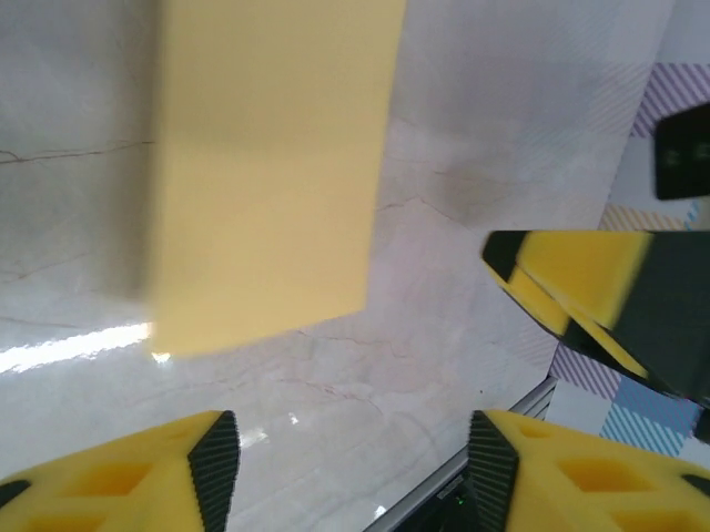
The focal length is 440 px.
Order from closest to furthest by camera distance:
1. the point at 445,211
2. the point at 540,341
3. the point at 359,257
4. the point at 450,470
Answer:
1. the point at 359,257
2. the point at 445,211
3. the point at 450,470
4. the point at 540,341

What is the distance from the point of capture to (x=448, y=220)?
259 mm

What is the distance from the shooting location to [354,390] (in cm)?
24.5

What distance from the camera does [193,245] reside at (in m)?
0.143

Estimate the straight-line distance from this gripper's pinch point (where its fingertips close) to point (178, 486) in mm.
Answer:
38

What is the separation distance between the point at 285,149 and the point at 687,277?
0.144 metres

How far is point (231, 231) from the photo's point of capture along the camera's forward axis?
0.152 m

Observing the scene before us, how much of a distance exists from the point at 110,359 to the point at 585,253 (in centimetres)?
16.4

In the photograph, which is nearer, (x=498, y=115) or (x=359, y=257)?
(x=359, y=257)

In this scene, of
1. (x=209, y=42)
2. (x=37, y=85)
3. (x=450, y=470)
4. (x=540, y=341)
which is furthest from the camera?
(x=540, y=341)

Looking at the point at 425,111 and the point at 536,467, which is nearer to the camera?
the point at 536,467

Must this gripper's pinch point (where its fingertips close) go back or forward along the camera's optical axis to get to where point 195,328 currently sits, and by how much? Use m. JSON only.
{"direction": "forward", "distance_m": 0.062}

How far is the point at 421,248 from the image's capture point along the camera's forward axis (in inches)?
9.72

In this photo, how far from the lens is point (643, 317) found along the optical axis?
146 millimetres

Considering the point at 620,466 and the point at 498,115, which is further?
the point at 498,115

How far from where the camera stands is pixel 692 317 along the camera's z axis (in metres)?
0.144

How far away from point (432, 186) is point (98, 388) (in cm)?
17.8

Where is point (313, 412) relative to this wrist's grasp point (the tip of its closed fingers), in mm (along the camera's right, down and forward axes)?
(-19, 39, 130)

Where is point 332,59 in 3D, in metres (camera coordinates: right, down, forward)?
(-0.006, -0.077, 0.159)

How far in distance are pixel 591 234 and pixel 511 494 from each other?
0.370 feet

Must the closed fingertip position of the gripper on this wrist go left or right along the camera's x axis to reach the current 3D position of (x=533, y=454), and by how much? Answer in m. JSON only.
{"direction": "right", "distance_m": 0.028}

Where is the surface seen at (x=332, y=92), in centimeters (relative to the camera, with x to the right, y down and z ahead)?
(-0.6, -6.6, 16.5)

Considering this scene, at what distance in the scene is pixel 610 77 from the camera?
0.387m

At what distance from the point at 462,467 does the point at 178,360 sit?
36.5cm

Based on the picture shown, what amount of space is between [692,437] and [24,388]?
0.702 m

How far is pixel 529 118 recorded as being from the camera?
0.963 ft

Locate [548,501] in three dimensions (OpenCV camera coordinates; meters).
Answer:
(0.028, 0.033, 0.060)
